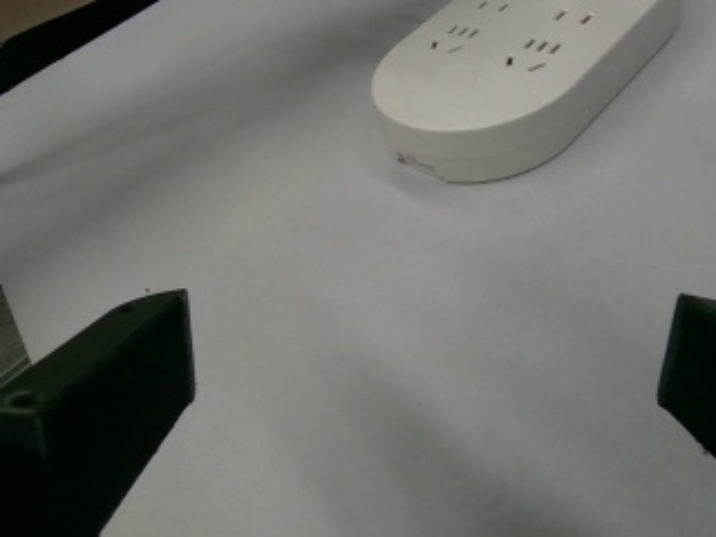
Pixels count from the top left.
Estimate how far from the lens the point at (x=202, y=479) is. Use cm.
17.3 cm
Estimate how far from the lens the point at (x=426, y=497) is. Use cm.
14.5 cm
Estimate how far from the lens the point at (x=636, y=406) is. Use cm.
14.0 cm
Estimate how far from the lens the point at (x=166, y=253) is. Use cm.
25.7 cm
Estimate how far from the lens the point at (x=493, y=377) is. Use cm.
16.0 cm
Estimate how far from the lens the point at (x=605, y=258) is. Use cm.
17.2 cm
